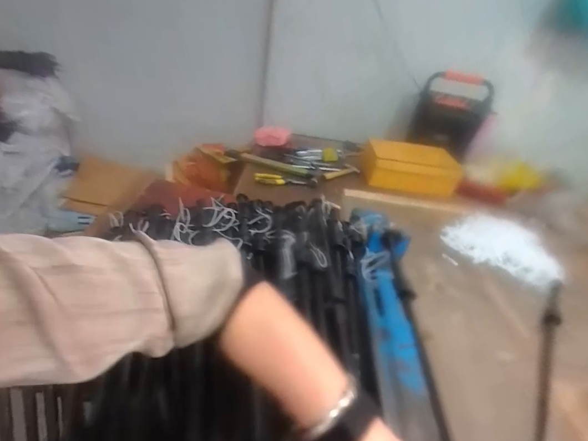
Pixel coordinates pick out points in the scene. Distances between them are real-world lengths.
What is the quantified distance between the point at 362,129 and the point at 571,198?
0.81 m

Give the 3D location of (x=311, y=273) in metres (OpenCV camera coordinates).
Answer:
(0.027, 0.082, 0.508)

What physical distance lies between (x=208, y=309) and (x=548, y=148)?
77.56 inches

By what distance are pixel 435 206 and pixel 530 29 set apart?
86.3cm

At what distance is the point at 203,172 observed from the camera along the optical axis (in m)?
1.11

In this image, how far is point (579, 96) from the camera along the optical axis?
4.841ft

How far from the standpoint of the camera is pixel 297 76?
94.2 cm

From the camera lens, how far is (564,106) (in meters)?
1.52

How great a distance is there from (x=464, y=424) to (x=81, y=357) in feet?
1.65

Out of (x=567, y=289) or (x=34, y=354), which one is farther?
(x=567, y=289)

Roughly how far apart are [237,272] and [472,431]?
43.5 cm

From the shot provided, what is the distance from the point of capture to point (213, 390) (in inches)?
14.23

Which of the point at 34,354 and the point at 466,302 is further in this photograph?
the point at 466,302

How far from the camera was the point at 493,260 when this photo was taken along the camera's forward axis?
784mm

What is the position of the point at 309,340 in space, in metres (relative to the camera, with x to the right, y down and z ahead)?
(0.013, 0.100, 0.274)

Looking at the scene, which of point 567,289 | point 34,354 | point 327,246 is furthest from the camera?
point 567,289

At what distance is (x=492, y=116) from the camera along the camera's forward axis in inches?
43.58

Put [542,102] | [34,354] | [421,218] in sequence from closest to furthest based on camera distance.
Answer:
[34,354]
[421,218]
[542,102]

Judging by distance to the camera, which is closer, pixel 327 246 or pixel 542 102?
pixel 327 246

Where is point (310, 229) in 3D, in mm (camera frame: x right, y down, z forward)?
(30, 17, 597)

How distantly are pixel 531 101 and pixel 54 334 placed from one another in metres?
1.95

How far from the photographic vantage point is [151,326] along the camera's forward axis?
0.22m

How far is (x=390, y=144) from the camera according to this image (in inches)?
40.08
